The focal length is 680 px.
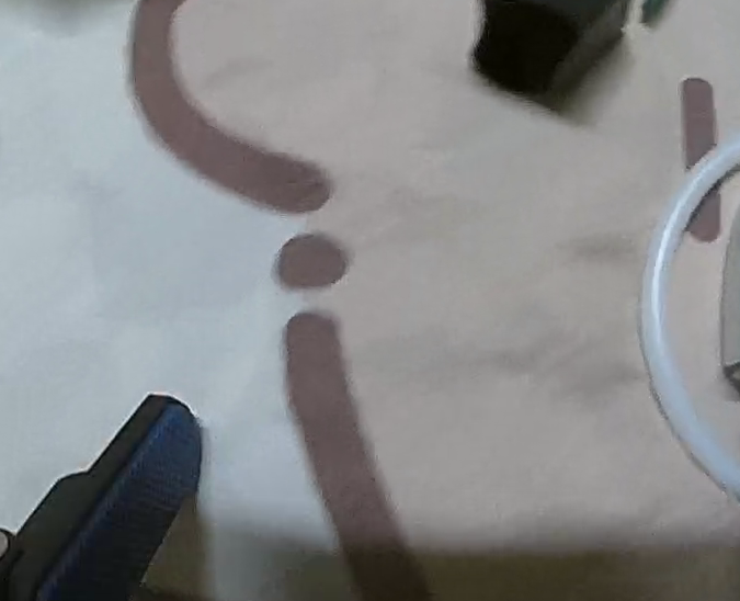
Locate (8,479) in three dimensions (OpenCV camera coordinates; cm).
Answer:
(-7.5, 3.9, 12.2)

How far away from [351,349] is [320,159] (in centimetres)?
3.8

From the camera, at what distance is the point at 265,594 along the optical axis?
0.113 meters

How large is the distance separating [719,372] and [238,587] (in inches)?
3.77

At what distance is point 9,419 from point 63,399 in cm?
1.4

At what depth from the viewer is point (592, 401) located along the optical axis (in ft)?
0.372

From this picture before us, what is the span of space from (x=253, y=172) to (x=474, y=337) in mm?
54

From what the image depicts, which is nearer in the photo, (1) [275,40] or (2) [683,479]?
(2) [683,479]

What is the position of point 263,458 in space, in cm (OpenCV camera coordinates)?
(-1.9, 2.9, 11.8)

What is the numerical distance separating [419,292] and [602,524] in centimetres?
5.3

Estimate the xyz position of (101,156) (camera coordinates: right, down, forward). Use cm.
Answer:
(-6.0, -3.0, 13.7)

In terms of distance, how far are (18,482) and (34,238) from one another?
0.169 ft

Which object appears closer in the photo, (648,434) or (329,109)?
(648,434)

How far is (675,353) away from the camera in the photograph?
0.113 meters

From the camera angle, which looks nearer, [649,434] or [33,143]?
[649,434]

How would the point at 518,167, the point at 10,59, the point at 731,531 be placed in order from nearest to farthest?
the point at 731,531, the point at 518,167, the point at 10,59

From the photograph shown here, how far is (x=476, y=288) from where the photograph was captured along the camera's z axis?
0.121m

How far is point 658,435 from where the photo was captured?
110 millimetres

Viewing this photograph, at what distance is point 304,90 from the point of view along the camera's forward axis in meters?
0.135

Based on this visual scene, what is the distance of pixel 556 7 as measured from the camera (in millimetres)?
112

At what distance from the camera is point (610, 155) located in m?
0.124

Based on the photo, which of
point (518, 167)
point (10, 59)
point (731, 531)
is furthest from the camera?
point (10, 59)

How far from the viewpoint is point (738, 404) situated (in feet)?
0.358
